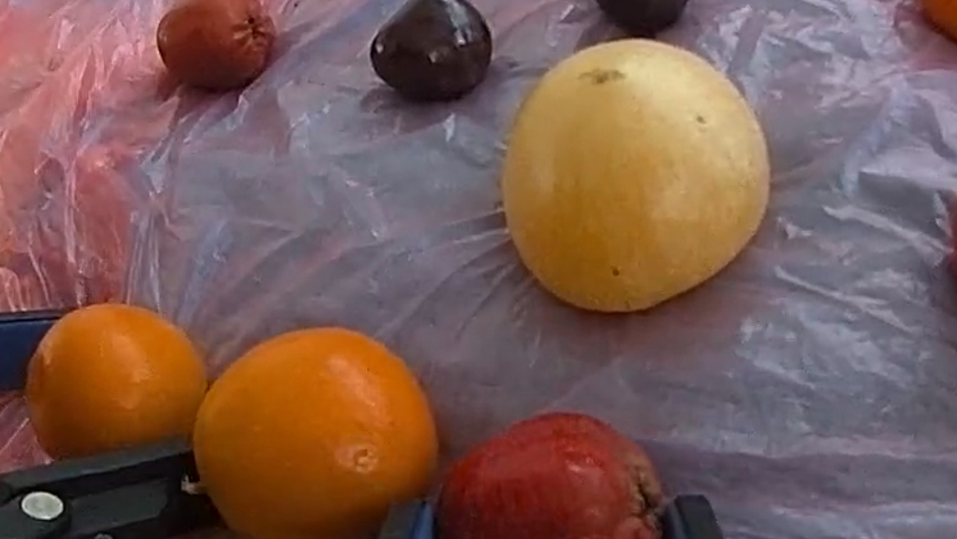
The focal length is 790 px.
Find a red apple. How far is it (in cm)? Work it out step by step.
Pixel: (553, 517)
Edges: (440, 521), (658, 521)
Apparent span = 658 - 440 = 218 px
True span ≈ 3.1 cm
Distance from the camera = focal length · true span / apparent span = 790 · 3.1 / 218 = 11.2 cm
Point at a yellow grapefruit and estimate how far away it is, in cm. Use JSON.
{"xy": [636, 172], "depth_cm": 13.0}
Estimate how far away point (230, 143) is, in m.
0.18
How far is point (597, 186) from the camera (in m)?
0.13
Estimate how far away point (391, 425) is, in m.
0.12
